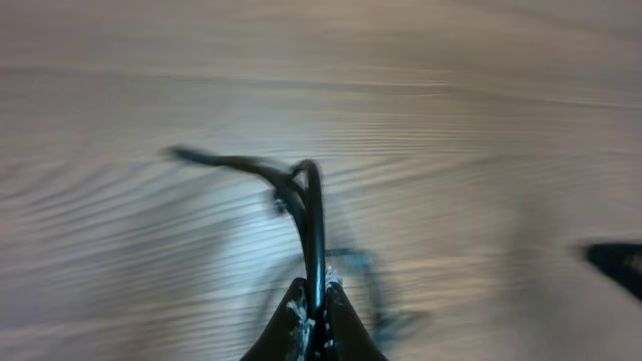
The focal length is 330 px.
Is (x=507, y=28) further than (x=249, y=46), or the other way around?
(x=507, y=28)

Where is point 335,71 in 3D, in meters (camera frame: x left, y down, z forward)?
(-0.016, -0.128, 0.379)

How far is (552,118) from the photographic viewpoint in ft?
1.630

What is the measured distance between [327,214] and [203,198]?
0.120 m

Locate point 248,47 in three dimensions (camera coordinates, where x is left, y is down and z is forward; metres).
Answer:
(0.079, -0.144, 0.349)

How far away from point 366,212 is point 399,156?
0.267 feet

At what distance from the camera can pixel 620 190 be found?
50.9cm

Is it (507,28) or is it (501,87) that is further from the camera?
(507,28)

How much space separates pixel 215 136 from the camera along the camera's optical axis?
12.28 inches

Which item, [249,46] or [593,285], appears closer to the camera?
[249,46]

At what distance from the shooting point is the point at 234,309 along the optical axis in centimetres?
27.9

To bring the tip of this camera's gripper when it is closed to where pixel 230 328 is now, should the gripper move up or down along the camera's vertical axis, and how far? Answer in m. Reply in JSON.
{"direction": "down", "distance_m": 0.091}

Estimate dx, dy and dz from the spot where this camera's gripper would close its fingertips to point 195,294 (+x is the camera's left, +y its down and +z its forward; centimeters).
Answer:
(10.5, 6.1, 17.7)

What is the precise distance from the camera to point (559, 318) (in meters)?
0.401

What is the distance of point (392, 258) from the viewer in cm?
34.4

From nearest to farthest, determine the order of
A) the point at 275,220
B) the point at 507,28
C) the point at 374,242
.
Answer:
the point at 275,220 → the point at 374,242 → the point at 507,28

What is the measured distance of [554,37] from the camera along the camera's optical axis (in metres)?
0.555

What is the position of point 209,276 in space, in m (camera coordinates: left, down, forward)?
(0.097, 0.082, 0.279)

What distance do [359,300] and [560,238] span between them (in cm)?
31.2

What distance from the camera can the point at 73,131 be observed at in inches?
10.71

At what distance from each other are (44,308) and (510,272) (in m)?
0.460

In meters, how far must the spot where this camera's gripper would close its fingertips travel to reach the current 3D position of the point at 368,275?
0.247

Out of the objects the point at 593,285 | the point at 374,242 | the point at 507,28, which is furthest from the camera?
the point at 507,28

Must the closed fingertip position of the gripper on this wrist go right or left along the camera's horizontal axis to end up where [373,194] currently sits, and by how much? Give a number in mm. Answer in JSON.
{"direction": "right", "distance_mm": 57}

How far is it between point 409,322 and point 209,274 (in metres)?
0.205

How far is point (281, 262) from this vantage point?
303 millimetres

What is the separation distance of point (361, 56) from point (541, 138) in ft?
0.979
